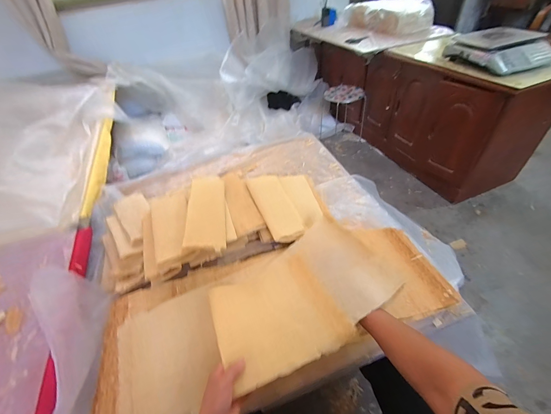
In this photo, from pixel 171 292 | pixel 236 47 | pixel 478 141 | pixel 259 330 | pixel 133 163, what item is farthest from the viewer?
pixel 236 47

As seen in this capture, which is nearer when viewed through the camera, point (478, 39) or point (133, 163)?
point (478, 39)

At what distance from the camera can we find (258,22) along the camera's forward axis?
2.04 meters

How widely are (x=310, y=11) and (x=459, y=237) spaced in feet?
6.41

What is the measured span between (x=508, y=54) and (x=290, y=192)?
1.10m

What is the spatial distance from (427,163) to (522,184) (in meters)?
0.59

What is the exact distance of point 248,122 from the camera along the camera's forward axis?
1925 millimetres

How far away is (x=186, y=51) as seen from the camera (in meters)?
2.15

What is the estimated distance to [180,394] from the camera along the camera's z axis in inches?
20.67

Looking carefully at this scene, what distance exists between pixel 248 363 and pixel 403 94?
1.65 m

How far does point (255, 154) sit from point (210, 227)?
0.59 meters

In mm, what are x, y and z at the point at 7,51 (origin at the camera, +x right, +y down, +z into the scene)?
(-1697, -983, 1663)

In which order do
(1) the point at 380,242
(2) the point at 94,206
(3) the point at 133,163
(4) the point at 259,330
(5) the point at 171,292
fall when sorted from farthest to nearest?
(3) the point at 133,163 > (2) the point at 94,206 > (1) the point at 380,242 > (5) the point at 171,292 > (4) the point at 259,330

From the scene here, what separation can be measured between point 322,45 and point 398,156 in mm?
1053

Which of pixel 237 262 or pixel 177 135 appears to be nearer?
pixel 237 262

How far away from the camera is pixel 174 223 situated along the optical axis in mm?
758

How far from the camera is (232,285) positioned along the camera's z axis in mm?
658

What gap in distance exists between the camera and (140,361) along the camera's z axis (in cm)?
57.8

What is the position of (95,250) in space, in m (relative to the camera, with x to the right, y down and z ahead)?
(-0.578, 0.139, 0.843)

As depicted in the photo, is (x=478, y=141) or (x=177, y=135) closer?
(x=478, y=141)

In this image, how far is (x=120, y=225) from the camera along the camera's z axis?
85.5cm

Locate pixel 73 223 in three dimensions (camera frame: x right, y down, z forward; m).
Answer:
(-0.617, 0.051, 0.803)

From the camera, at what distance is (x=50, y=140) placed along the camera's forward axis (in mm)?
1063
